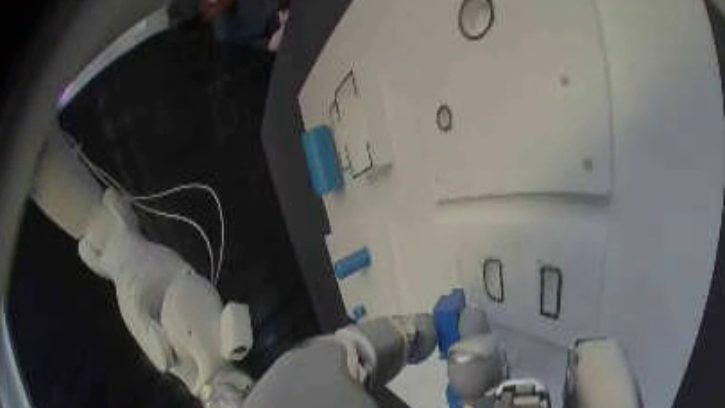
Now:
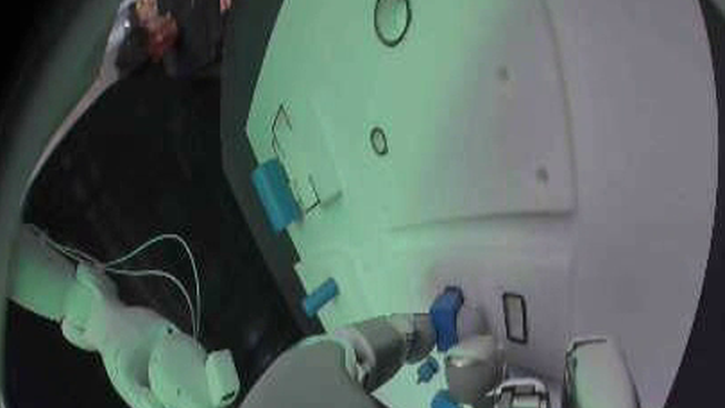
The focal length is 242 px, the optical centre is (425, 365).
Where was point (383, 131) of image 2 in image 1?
[450, 109]
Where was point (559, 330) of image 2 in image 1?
[588, 309]
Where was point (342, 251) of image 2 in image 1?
[382, 221]
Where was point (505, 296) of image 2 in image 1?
[543, 269]
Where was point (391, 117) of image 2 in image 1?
[459, 98]
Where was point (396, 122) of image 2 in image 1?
[464, 104]
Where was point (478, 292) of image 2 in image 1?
[517, 266]
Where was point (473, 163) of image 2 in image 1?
[529, 148]
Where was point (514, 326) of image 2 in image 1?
[548, 301]
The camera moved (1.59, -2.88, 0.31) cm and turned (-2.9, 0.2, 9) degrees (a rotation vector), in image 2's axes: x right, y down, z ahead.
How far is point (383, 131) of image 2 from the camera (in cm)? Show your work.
In image 1: (450, 109)
Lens distortion: too large to triangulate
Depth by eye ≈ 10.1 cm
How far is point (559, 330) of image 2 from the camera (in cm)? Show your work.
In image 1: (588, 309)
Lens distortion: too large to triangulate
Depth by eye ≈ 10.2 cm
